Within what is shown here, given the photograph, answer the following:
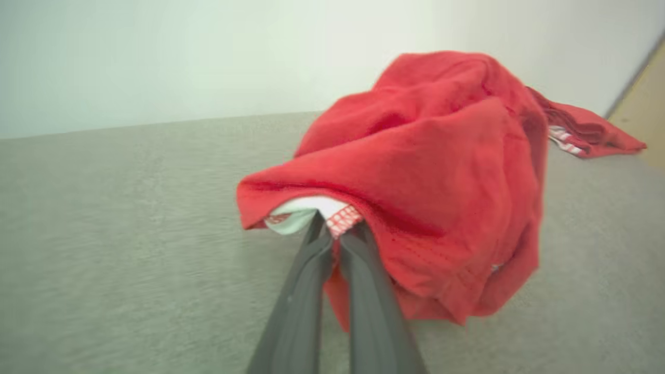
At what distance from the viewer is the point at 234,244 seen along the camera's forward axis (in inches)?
6.52

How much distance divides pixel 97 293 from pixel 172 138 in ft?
0.577

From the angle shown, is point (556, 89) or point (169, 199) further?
point (556, 89)

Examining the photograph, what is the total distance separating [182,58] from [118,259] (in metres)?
0.379

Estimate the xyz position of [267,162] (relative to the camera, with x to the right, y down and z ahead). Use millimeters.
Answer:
(-61, -35, 237)

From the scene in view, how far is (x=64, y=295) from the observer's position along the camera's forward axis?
0.131 m

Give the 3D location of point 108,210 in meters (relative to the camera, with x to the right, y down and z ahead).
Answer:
(-0.161, 0.008, 0.177)

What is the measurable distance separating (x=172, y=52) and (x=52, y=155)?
251mm

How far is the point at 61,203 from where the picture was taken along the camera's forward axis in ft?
0.581

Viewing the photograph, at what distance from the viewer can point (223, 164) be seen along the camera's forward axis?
228 millimetres

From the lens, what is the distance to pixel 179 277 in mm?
146

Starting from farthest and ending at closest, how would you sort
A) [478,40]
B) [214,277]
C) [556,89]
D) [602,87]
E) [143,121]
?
1. [602,87]
2. [556,89]
3. [478,40]
4. [143,121]
5. [214,277]

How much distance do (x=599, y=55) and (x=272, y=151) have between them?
3.561 ft

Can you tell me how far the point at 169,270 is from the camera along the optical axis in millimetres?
148

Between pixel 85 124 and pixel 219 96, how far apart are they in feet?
0.725

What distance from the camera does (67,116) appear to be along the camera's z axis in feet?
1.266

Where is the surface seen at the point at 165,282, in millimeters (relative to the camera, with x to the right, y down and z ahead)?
(-96, 48, 143)

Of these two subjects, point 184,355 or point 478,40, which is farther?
point 478,40

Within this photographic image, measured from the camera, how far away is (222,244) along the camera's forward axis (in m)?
0.165

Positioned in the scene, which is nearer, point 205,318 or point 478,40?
point 205,318

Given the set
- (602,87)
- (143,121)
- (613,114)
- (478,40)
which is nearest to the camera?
(143,121)

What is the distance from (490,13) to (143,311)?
2.500 ft

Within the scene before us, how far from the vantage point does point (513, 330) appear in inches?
5.84
